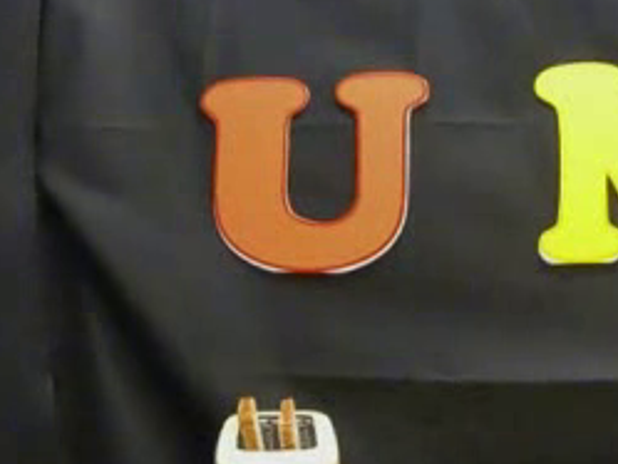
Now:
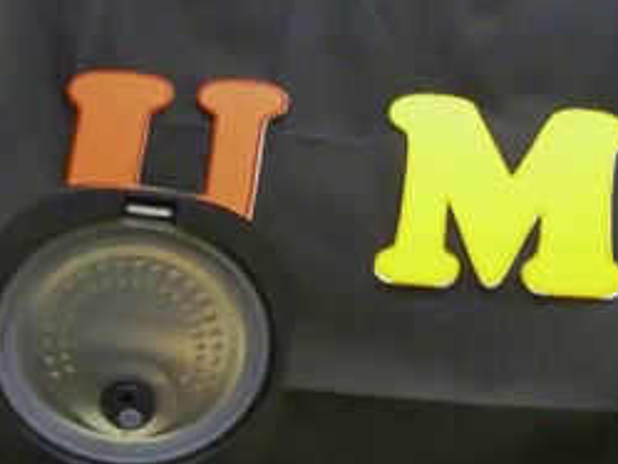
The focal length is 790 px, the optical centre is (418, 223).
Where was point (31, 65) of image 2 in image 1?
[160, 83]
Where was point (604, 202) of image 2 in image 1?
out of view
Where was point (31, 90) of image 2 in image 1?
[164, 108]
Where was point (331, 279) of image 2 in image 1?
[496, 266]
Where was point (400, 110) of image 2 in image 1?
[545, 83]
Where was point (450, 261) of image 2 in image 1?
[616, 235]
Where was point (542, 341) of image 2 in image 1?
out of view
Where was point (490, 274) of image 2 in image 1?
out of view
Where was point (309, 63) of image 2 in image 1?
[443, 45]
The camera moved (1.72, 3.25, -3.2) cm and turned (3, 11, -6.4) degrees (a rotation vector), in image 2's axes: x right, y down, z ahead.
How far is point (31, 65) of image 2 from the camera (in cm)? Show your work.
In image 1: (160, 83)
Lens distortion: too large to triangulate
Depth ≈ 105.2 cm
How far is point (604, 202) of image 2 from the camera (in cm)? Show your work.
In image 1: out of view, so can't triangulate
Depth ≈ 110.4 cm
